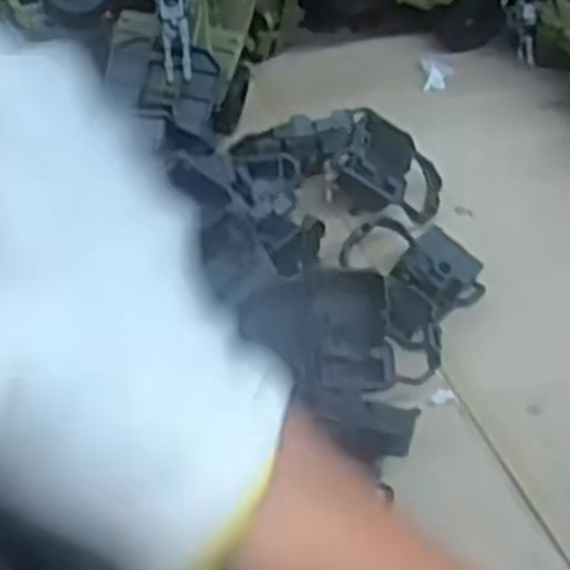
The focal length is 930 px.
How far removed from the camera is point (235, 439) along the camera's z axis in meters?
0.23

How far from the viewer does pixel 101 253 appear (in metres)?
0.22

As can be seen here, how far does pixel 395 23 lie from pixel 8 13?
0.31 metres

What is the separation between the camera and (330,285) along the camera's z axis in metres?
0.50

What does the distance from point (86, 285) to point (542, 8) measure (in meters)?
0.57

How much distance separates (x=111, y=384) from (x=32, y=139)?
0.201 feet

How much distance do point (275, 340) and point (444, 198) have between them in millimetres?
226

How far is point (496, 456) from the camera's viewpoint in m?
0.51

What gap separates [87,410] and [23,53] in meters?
0.10

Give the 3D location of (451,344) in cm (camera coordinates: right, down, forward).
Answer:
(9.0, 3.3, 54.1)

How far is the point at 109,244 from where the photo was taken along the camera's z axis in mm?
221

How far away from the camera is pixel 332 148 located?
0.59 m

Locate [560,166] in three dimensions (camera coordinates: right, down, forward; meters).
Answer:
(0.181, -0.080, 0.662)

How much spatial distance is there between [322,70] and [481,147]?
0.13 meters

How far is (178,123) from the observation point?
536mm

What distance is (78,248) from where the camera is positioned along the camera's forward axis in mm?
213

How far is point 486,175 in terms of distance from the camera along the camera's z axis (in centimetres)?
64.8

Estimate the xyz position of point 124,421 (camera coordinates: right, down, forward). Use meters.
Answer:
(-0.038, 0.032, 0.213)
